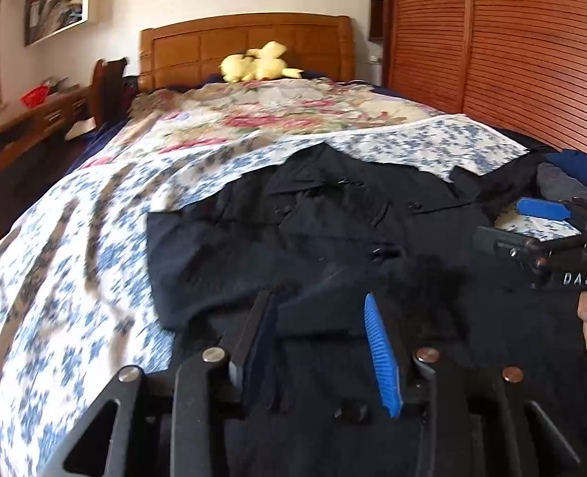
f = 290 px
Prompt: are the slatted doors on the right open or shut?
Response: they look shut.

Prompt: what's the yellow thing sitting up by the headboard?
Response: it looks like yellow plush toys.

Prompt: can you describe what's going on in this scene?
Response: a black garment is spread out on a bed with a blue and white patterned cover, with black gripper parts in the foreground. behind it there's a wooden headboard, and slatted wooden doors stand on the right. a wooden desk or shelf with some clutter runs along the left side.

Prompt: What's the camera's distance to pixel 361,155? I need it in inches. Number only.
Response: 26.3

